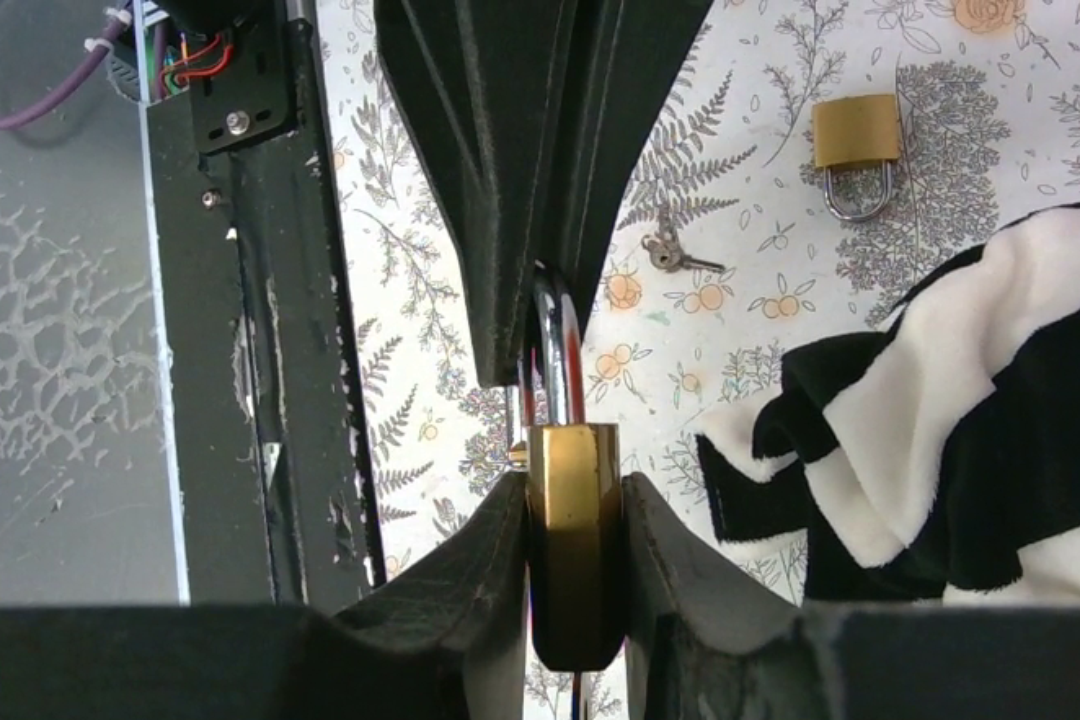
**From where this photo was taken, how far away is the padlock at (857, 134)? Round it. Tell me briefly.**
Looks like 32 centimeters.

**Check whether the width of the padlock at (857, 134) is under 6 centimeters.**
Yes

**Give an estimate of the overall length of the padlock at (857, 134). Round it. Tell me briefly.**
Around 6 centimeters long.

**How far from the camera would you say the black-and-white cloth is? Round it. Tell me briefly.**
It's roughly 23 centimeters from the lens.

